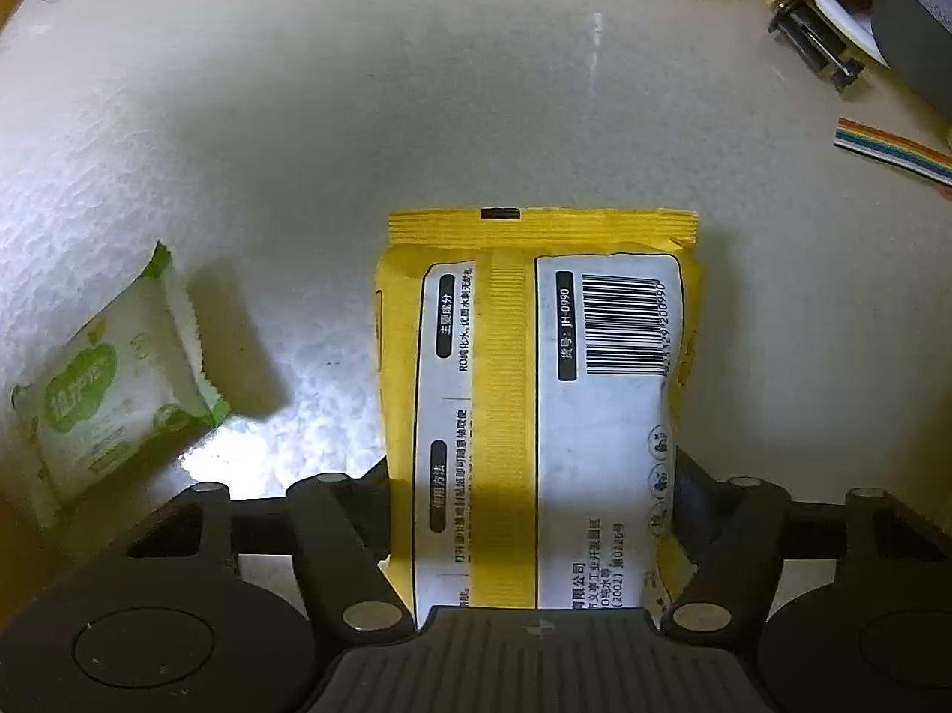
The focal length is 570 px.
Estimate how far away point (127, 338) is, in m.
0.147
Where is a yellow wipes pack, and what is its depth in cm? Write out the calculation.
Position in the image: (537, 337)
Opposite edges: (384, 418), (669, 410)
Span in pixels = sqrt((669 - 384)**2 + (418 - 410)**2) = 285 px
Actual span ~ 5.8 cm
Depth = focal length * actual span / span in pixels = 570 * 5.8 / 285 = 11.6 cm
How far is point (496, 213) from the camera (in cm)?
13.4
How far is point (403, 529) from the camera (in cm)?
10.5
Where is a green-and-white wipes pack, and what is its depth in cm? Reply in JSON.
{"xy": [128, 384], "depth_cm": 14.3}
